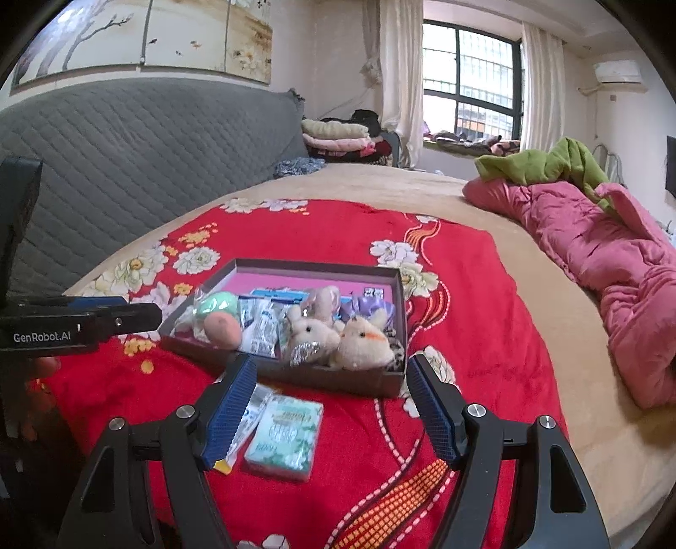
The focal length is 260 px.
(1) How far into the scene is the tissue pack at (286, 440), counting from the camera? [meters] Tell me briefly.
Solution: About 0.187m.
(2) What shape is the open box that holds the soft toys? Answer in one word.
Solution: Rectangular
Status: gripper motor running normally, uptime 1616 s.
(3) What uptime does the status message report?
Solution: The reported uptime is 1616 s.
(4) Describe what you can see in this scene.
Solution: A bedroom is seen past the dark jaws of a gripper, with an open box of plush toys and small packaged items in the middle. A green-and-white pack lies in front of the box, and pink and green bedding is heaped on the right. Behind are a grey padded headboard, a window with pale curtains and a wall-mounted air conditioner.
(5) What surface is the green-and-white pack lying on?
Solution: It is lying on a red floral cloth spread over a bed.
